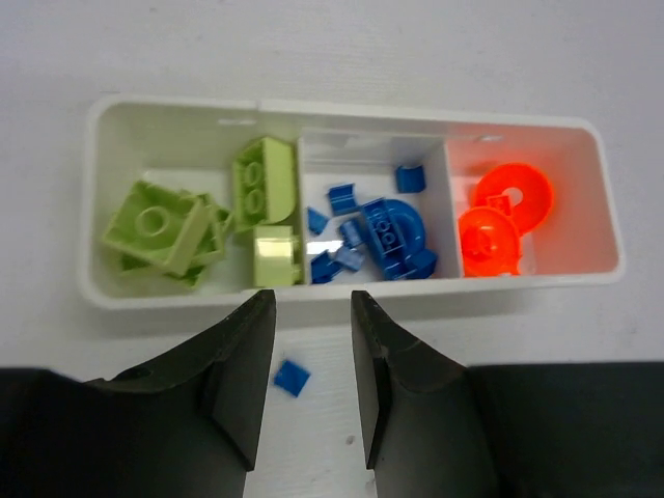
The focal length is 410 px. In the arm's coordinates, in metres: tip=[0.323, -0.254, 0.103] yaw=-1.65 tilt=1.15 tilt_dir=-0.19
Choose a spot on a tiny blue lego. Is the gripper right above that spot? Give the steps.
Tiny blue lego: at (292, 378)
Where the gripper would land: (290, 320)
Gap right in the picture ≈ 0.002 m
Gap up in the picture ≈ -0.033 m
Picture right, in the arm's axes = (cos(yaw), sin(yaw)) = (cos(-1.65), sin(-1.65)) = (-0.079, -0.997)
Picture up, in the arm's axes = (-sin(yaw), cos(yaw)) = (0.997, -0.079)
Move = gap right × picture right + gap up × picture up = 0.002 × (-0.079, -0.997) + (-0.033) × (0.997, -0.079) = (-0.033, 0.001) m
New position = tip + move = (0.323, -0.254) + (-0.033, 0.001) = (0.290, -0.253) m
Length of the move = √((-0.033)² + 0.001²) = 0.033 m
Lined up (within 0.02 m)? 0.033 ≥ 0.02, so no
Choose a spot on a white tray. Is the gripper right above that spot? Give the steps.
White tray: at (178, 142)
Where the gripper would land: (290, 320)
Gap right in the picture ≈ -0.064 m
Gap up in the picture ≈ 0.091 m
Picture right, in the arm's axes = (cos(yaw), sin(yaw)) = (cos(-1.65), sin(-1.65)) = (-0.079, -0.997)
Picture up, in the arm's axes = (-sin(yaw), cos(yaw)) = (0.997, -0.079)
Move = gap right × picture right + gap up × picture up = -0.064 × (-0.079, -0.997) + 0.091 × (0.997, -0.079) = (0.096, 0.057) m
New position = tip + move = (0.323, -0.254) + (0.096, 0.057) = (0.419, -0.197) m
Length of the move = √(0.096² + 0.057²) = 0.112 m
Lined up (within 0.02 m)? 0.112 ≥ 0.02, so no
